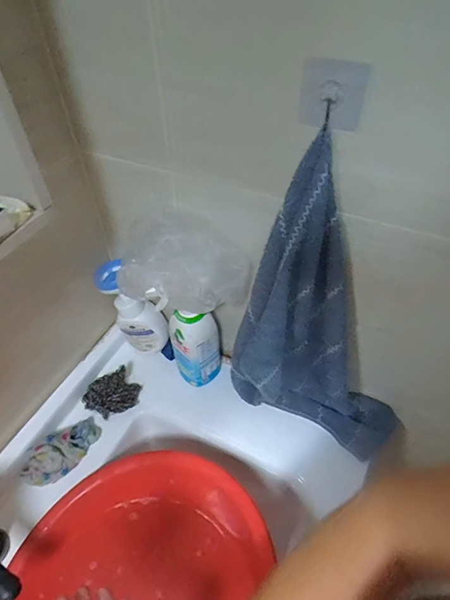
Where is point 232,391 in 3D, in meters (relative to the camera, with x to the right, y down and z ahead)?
(0.012, 0.152, 0.657)

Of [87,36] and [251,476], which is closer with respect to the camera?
[87,36]

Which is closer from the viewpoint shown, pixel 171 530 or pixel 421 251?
pixel 421 251

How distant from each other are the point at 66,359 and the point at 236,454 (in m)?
0.324

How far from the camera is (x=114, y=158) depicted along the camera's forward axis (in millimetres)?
514

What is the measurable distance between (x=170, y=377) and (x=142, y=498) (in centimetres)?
18.9

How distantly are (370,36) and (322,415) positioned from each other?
502 millimetres

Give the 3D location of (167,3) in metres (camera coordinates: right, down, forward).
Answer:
(-0.053, -0.272, 0.366)

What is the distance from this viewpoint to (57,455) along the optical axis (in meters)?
0.577

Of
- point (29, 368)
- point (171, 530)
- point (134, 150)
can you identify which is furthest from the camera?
point (29, 368)

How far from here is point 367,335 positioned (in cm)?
53.0

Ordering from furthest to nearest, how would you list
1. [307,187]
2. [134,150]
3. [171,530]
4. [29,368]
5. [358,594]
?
[29,368] > [171,530] > [134,150] > [307,187] > [358,594]

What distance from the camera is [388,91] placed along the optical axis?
330 mm

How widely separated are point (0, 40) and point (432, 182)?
0.496m

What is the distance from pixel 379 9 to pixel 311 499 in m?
0.566

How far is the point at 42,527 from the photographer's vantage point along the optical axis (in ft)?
1.839

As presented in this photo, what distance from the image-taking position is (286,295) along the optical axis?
1.559 feet

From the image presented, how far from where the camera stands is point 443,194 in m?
0.363

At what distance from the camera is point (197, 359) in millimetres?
608

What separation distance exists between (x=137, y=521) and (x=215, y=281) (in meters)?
0.370

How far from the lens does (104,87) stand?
0.453 metres

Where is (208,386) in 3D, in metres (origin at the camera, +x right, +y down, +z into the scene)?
(-0.028, 0.146, 0.670)
